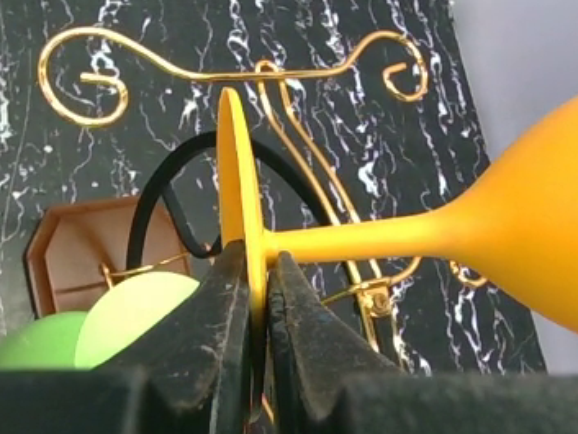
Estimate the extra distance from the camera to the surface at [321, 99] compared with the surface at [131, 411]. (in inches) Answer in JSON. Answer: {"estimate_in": 27.3}
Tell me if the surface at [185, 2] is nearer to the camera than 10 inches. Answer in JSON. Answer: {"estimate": false}
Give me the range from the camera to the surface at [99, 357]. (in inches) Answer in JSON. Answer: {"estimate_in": 9.7}
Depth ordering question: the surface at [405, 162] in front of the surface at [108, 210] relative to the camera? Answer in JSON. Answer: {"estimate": false}
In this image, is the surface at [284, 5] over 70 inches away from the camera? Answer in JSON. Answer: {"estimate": false}
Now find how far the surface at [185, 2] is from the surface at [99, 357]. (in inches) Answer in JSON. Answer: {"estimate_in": 19.5}
